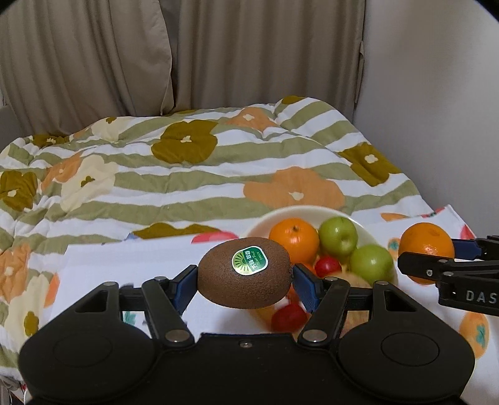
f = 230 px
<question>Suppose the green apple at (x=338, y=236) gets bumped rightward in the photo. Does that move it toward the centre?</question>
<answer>no</answer>
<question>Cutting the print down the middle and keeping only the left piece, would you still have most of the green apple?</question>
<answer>no</answer>
